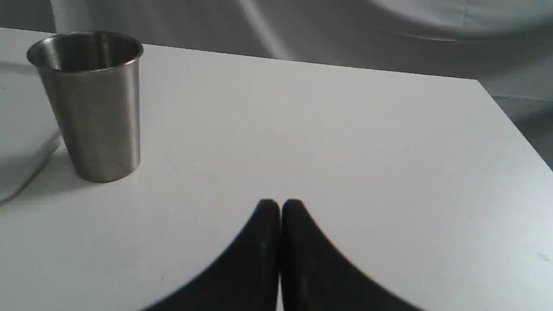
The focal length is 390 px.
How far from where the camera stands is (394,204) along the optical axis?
14.33 inches

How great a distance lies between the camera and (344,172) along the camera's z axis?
39.6cm

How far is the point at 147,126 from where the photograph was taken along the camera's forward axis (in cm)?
41.8

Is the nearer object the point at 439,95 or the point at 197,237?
the point at 197,237

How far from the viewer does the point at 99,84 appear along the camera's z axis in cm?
28.3

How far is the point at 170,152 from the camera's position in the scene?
1.267 ft

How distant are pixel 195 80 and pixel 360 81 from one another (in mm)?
251

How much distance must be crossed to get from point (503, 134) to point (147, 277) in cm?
46.8

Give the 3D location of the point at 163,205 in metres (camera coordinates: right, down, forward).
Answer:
(-0.096, 0.049, 0.325)

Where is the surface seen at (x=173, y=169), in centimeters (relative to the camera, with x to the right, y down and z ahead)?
(-9.7, 2.2, 36.4)

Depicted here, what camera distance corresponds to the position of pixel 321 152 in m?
0.420

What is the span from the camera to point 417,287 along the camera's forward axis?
0.949 feet

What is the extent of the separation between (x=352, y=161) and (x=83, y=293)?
10.79 inches

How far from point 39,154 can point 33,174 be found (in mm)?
27

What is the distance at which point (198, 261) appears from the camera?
0.927ft

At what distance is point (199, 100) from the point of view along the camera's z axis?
0.480 meters

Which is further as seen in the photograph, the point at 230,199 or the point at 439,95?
the point at 439,95

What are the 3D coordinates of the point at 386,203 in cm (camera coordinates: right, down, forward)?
(10.2, 5.3, 36.5)

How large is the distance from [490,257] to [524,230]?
6.3cm

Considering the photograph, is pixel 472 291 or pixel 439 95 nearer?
pixel 472 291

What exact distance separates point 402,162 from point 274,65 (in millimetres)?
272
